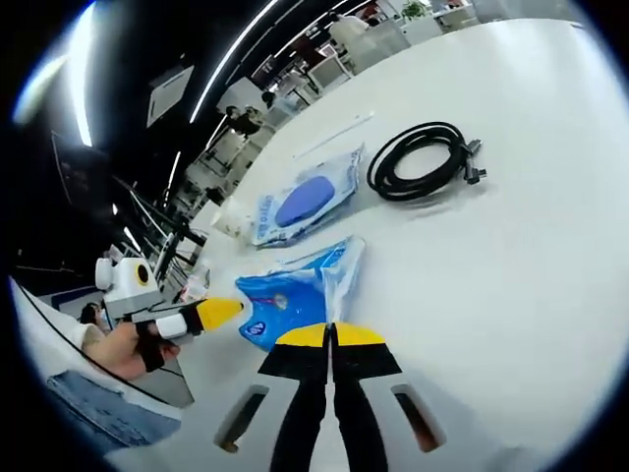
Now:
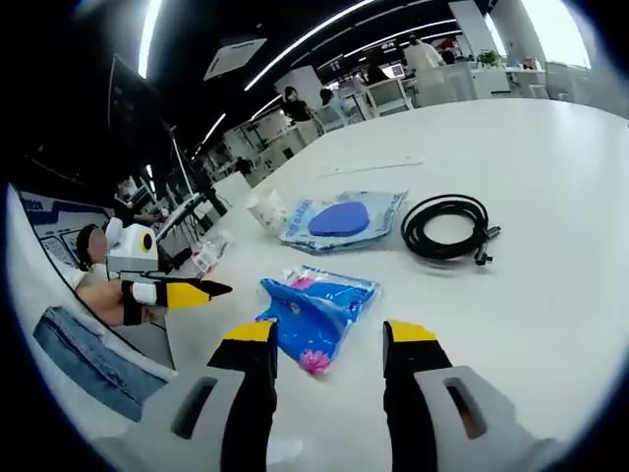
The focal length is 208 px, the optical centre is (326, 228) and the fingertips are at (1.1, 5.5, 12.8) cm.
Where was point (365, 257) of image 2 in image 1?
[339, 226]
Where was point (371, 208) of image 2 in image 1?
[333, 176]
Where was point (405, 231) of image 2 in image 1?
[374, 182]
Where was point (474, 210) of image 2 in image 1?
[444, 134]
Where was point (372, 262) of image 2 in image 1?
[349, 228]
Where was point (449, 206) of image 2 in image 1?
[415, 139]
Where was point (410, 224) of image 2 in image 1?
[378, 174]
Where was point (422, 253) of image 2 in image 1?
[400, 197]
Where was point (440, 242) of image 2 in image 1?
[417, 177]
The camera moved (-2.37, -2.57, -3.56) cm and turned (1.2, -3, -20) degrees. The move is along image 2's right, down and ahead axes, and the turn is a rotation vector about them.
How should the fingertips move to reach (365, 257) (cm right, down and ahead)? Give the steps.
Match in image 1: (339, 226)
Lens distortion: small
Without the rotation = (339, 226) rotated by (-1.2, 3, 20) degrees = (349, 237)
Disparity in y = 237 - 257 = -20 px
Pixels from centre = 237 - 228 = 9 px
Depth = (focal length · move down - pixels from centre · move ahead) / disparity = (208 · (-2.57) - 9 · (-3.56)) / (-20) = (-534.56 - (-32.04)) / (-20) = -502.52 / (-20) = 25.1 cm
Right of the camera = (x - centre x) · depth / focal length = (365 - 326) · 25.1 / 208 = 4.7 cm
Down from the camera = (y - centre y) · depth / focal length = (257 - 228) · 25.1 / 208 = 3.5 cm
Offset = (right, down, depth) - fingertips = (4.7, 3.5, 25.1) - (1.1, 5.5, 12.8) = (3.6, -2.0, 12.3) cm
If I closed now, would that point be between the fingertips? no
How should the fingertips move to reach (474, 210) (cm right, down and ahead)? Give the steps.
Match in image 1: (444, 134)
Lens distortion: too large to triangulate
Depth ≈ 20.3 cm
Right of the camera ≈ 17.7 cm
Down from the camera ≈ -2.1 cm
Offset = (right, down, depth) - fingertips = (17.7, -2.1, 20.3) - (1.1, 5.5, 12.8) = (16.6, -7.6, 7.5) cm
If I closed now, would that point be between the fingertips? no
